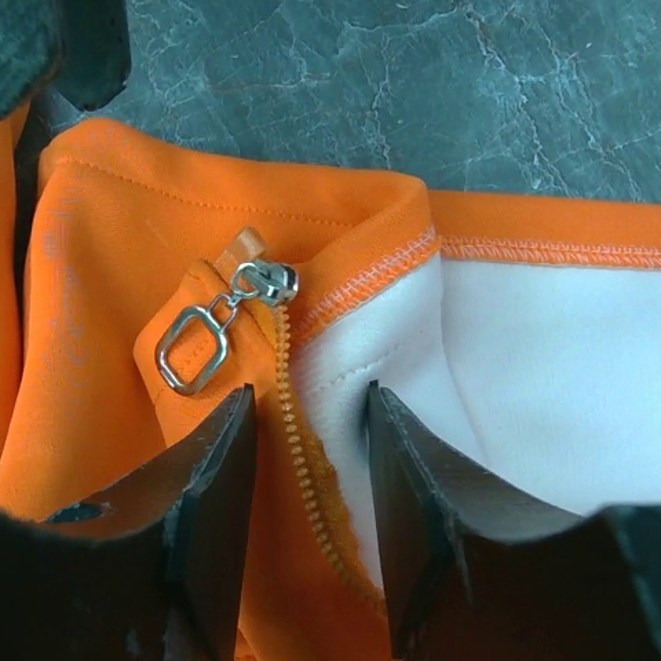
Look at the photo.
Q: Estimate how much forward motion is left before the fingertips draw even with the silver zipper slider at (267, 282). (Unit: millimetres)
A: About 16 mm
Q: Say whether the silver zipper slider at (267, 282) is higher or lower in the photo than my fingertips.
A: Higher
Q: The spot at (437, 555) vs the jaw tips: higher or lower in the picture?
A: Lower
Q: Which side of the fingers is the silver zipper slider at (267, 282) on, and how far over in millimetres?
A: Left: 10 mm
